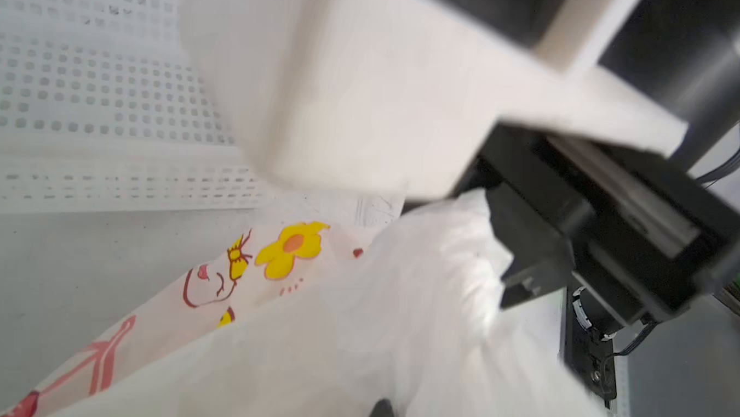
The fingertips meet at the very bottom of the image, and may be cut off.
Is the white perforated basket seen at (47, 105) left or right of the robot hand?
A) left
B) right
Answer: A
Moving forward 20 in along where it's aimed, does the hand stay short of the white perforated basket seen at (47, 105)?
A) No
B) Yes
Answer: A
